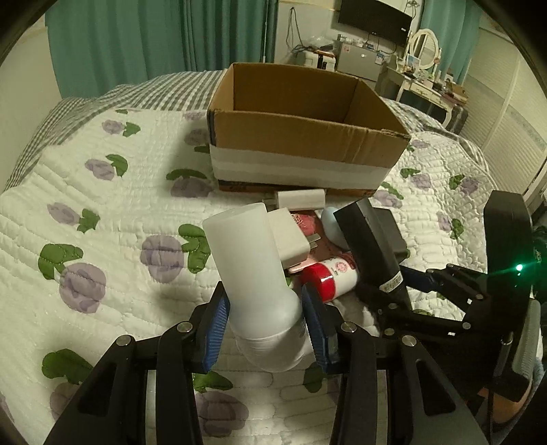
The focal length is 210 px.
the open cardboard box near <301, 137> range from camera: 17.9 cm
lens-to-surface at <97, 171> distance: 19.7 cm
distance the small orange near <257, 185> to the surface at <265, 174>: Not visible
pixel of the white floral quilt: <102, 212>
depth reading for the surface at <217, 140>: 18.5 cm
